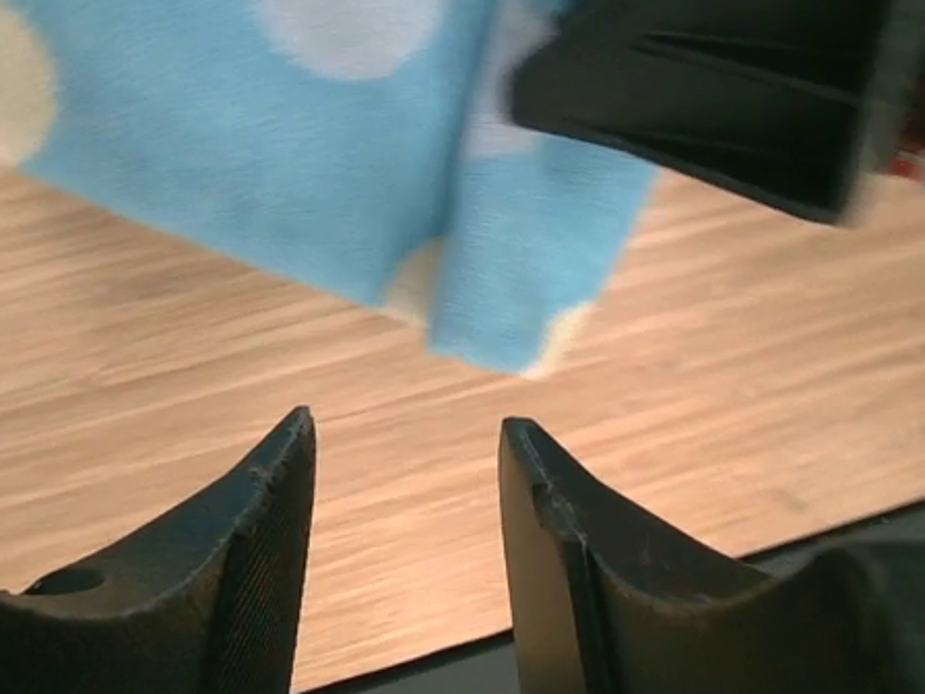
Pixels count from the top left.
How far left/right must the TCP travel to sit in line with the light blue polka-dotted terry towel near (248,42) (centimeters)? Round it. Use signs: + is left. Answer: 4
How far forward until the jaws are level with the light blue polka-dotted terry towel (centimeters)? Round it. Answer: 9
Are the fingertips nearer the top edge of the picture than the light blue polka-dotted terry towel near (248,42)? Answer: no
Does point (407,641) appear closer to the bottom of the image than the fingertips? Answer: yes
